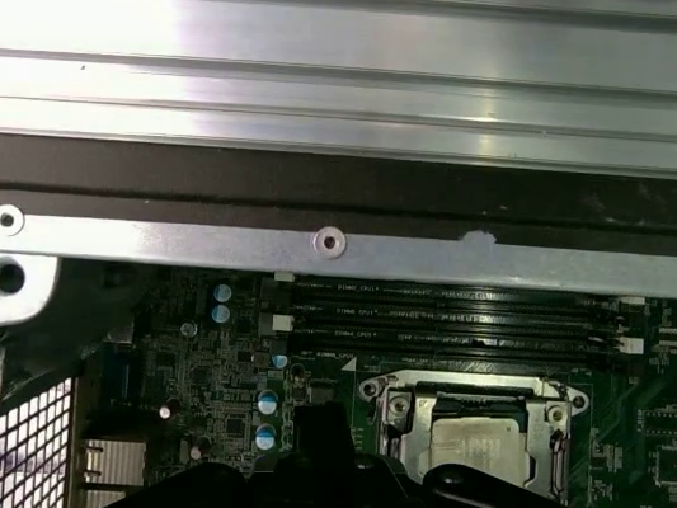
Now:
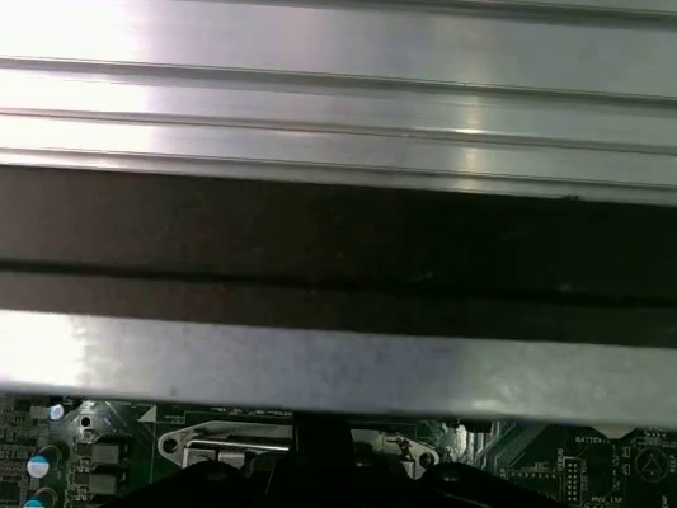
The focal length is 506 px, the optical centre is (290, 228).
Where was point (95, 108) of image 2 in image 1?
[276, 104]
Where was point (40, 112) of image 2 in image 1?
[227, 107]
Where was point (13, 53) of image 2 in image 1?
[204, 56]
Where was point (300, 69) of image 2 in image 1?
[454, 72]
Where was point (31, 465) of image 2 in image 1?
[261, 403]
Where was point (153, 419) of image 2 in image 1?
[353, 369]
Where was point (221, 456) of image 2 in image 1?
[417, 398]
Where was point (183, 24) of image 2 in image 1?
[353, 32]
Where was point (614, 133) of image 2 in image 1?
out of view
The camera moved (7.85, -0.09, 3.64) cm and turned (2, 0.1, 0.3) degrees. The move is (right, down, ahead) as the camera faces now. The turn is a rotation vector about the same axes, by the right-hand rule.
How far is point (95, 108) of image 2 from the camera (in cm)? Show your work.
Match in image 1: (276, 104)
Lens distortion: small
Corrected for the turn = (276, 104) rotated by (-2, -0.1, -0.3) degrees = (275, 123)
Shift in x = 275 - 95 = 180 px
Pixels from centre = 275 - 290 = -15 px
Depth = (focal length * move right - pixels from centre * move ahead) / shift = (506 * 7.85 - (-15) * 3.64) / 180 = (3972.1 - (-54.6)) / 180 = 4026.7 / 180 = 22.4 cm
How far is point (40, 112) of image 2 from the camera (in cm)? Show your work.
Match in image 1: (227, 107)
Lens distortion: small
Corrected for the turn = (227, 107) rotated by (-2, -0.1, -0.3) degrees = (226, 126)
Shift in x = 226 - 40 = 186 px
Pixels from centre = 226 - 290 = -64 px
Depth = (focal length * move right - pixels from centre * move ahead) / shift = (506 * 7.85 - (-64) * 3.64) / 186 = (3972.1 - (-232.96)) / 186 = 4205.06 / 186 = 22.6 cm
